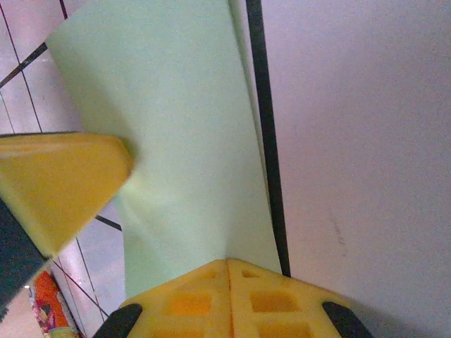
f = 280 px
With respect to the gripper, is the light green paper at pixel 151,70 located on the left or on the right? left
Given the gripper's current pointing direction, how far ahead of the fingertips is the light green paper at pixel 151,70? 2.3 cm
